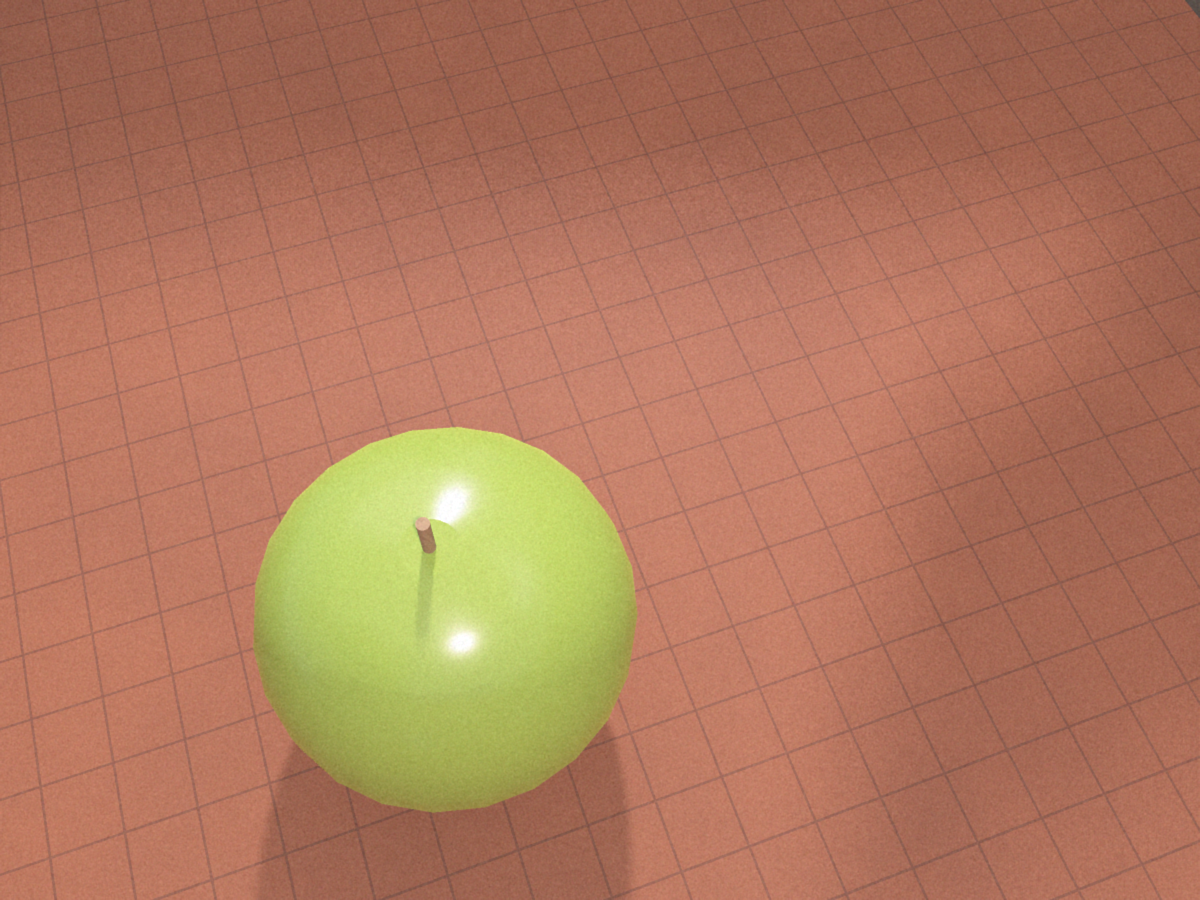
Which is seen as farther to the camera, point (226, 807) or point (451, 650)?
point (226, 807)

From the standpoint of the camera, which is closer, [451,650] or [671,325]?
[451,650]

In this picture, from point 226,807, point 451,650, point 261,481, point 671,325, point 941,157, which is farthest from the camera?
point 941,157

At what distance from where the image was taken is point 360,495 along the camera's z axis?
0.21 m

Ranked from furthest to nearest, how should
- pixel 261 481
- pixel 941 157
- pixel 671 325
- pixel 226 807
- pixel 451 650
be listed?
pixel 941 157, pixel 671 325, pixel 261 481, pixel 226 807, pixel 451 650

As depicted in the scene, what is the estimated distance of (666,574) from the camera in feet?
0.92

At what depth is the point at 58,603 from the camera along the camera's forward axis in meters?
0.28

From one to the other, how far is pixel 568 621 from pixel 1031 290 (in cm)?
18.1

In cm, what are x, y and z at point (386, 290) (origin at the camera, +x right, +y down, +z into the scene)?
(-5.7, -4.3, 31.7)

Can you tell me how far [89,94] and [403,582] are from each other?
224 mm

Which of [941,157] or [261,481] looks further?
[941,157]

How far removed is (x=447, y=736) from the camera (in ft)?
0.67

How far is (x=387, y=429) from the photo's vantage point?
0.977 ft

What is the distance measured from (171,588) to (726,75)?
21.6 cm

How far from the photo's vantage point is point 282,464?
293 mm

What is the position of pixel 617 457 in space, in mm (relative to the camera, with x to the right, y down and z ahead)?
(4, 2, 295)

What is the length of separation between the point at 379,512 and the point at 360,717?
0.04 metres

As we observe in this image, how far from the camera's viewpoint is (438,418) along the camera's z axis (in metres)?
0.30

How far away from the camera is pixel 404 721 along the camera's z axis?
0.669 feet

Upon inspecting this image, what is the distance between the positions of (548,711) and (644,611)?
2.74 inches

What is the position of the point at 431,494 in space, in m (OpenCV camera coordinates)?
(-0.030, 0.008, 0.213)

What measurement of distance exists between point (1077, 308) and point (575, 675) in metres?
0.19

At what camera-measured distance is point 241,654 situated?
0.886 ft
